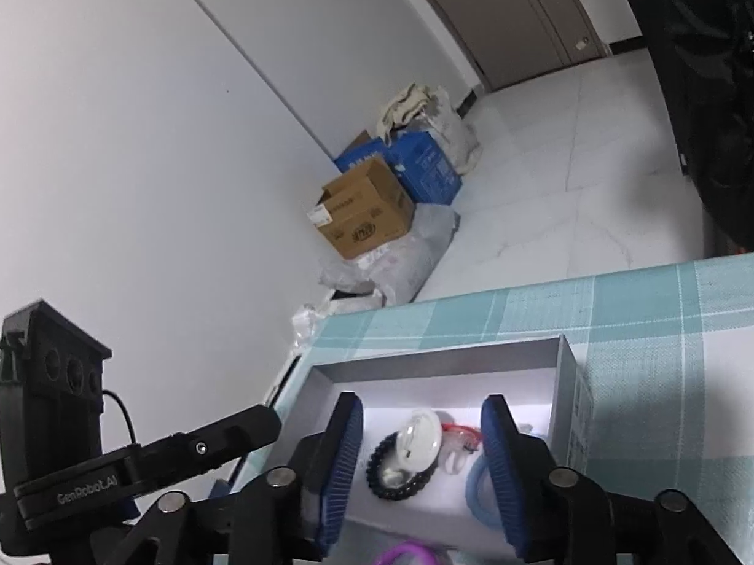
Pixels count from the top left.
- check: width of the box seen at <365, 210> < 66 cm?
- Yes.
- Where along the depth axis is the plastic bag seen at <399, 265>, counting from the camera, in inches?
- 42.8 in.
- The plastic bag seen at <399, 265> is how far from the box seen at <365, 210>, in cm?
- 20.0 cm.
